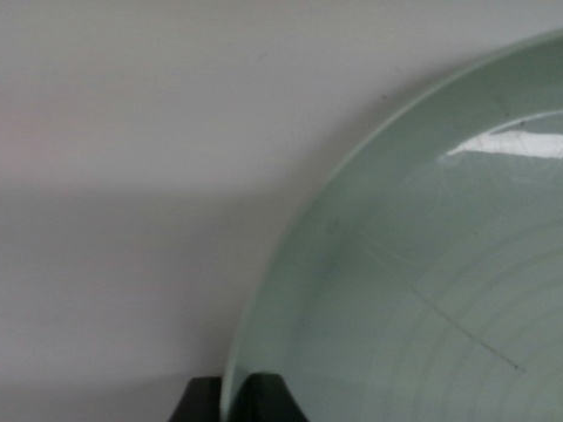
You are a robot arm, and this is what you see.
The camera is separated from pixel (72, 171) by 111 mm.
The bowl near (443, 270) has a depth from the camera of 118 mm.
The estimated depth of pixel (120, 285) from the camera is 116 mm.
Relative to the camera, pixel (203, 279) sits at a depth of 116 mm.
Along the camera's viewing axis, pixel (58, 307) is 116 mm out.
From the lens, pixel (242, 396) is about 102 mm away.
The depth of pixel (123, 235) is 114 mm.
